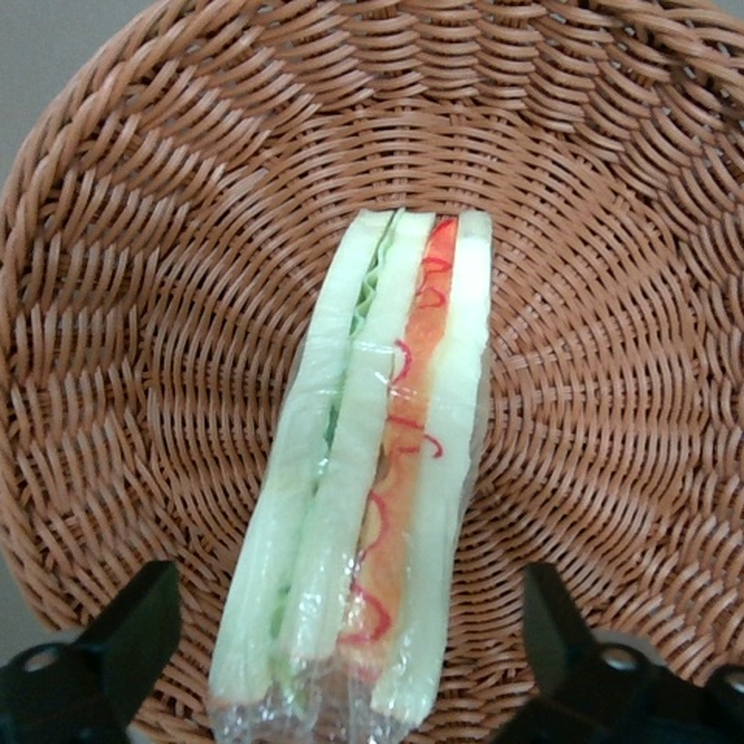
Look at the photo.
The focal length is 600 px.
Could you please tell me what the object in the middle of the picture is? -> It is a sandwich in clear plastic wrap.
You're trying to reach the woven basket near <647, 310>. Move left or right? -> right
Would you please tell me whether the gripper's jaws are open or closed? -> Open
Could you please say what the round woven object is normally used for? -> Holding or carrying things
